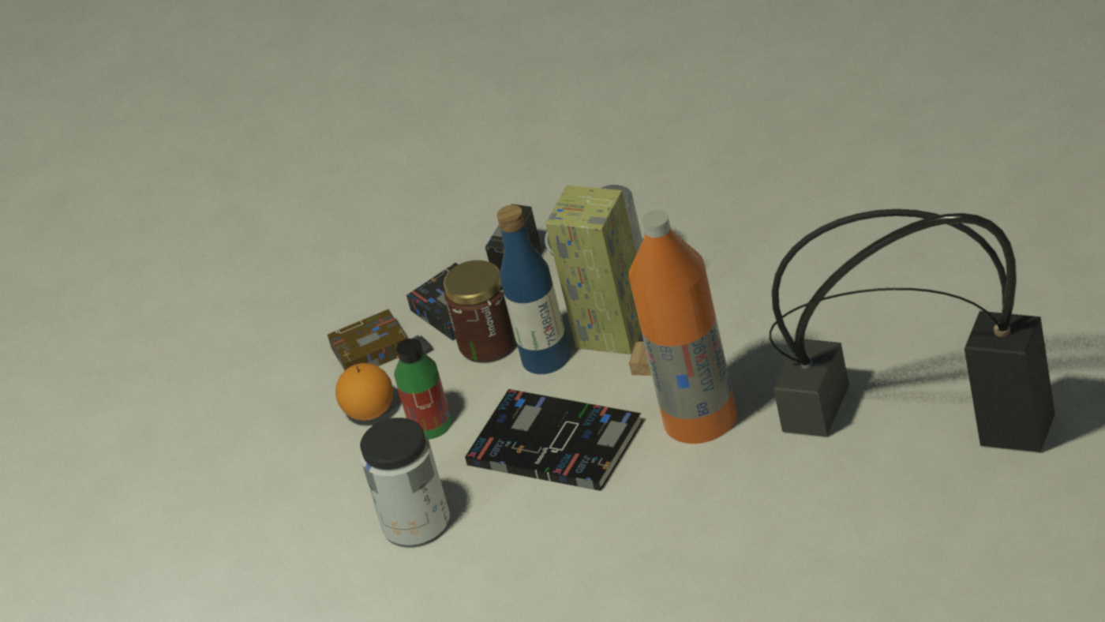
Q: Need depth of the plug seen at x=425, y=344 from the camera. [cm] Answer in JSON.
A: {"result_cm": 506}
Q: Tell me the distance from the viewpoint to the jar seen at x=403, y=481. [cm] Answer in JSON.
A: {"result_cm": 474}
Q: Tell me the distance from the camera to the point at x=776, y=317. [cm] Answer in JSON.
A: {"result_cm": 474}
Q: Any idea how far the plug seen at x=425, y=344 is from the book seen at x=554, y=440? [cm] Answer in JSON.
A: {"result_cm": 27}
Q: What depth would a depth sensor at the camera report for the bottle seen at x=530, y=298? [cm] Answer in JSON.
A: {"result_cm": 491}
